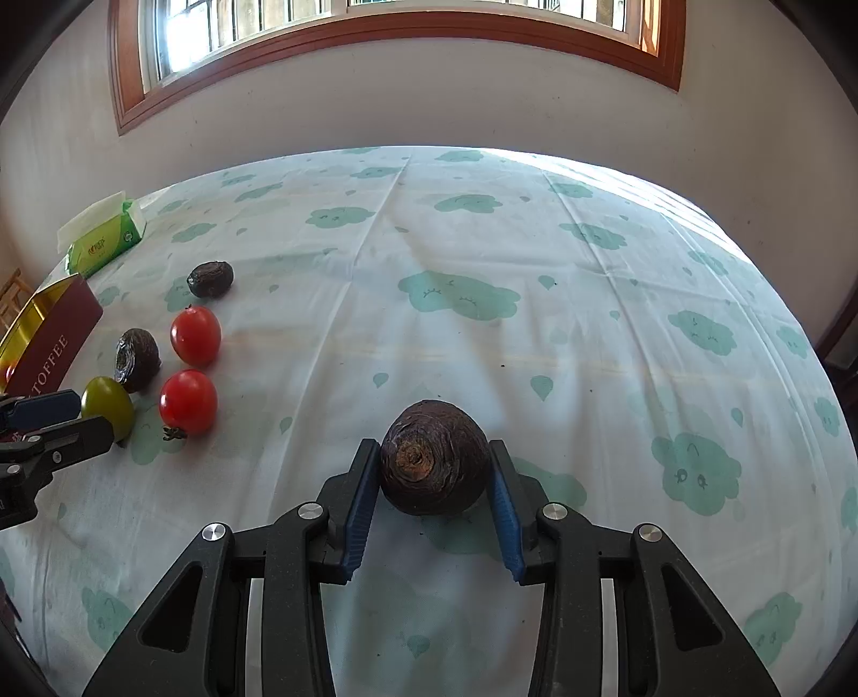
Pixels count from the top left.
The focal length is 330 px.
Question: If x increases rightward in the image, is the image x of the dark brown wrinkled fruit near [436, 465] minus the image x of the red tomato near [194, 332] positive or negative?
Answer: Positive.

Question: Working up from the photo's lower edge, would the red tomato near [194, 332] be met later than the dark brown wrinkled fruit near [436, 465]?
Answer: Yes.

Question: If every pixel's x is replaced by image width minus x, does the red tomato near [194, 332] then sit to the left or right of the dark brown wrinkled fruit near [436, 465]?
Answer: Right.

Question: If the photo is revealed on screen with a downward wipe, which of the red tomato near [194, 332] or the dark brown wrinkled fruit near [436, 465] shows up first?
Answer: The red tomato.

